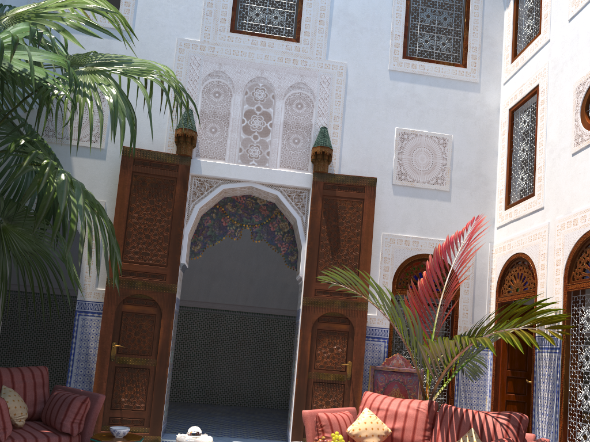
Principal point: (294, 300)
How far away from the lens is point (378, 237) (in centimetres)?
462

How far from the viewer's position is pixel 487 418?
2.98 m

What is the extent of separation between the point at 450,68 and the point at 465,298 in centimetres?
222

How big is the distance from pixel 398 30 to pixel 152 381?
13.0ft

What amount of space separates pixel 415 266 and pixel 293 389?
1.59m

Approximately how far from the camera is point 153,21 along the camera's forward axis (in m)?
4.55

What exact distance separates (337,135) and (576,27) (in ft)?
6.55

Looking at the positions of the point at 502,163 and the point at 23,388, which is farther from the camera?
the point at 502,163

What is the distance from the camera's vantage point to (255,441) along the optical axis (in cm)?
449

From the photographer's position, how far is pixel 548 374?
3.74 m

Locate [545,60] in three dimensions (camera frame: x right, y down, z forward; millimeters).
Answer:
(2075, -1986, 4173)

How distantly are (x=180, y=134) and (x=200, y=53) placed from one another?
85 cm

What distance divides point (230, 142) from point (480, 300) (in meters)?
2.70

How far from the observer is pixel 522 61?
14.9ft

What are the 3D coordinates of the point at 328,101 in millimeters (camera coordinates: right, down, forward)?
(306, -1843, 4667)

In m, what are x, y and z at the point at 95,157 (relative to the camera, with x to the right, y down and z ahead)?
(-1.73, -1.24, 4.38)

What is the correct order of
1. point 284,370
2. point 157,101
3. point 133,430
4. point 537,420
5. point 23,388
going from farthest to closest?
point 284,370 > point 157,101 > point 133,430 > point 537,420 > point 23,388

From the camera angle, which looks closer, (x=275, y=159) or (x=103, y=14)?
(x=103, y=14)

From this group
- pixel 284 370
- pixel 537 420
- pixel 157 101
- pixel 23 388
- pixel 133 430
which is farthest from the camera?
pixel 284 370

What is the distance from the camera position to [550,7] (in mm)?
4168

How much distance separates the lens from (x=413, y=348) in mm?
3737

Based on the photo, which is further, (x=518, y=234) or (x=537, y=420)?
(x=518, y=234)

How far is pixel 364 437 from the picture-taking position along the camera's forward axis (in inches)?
125
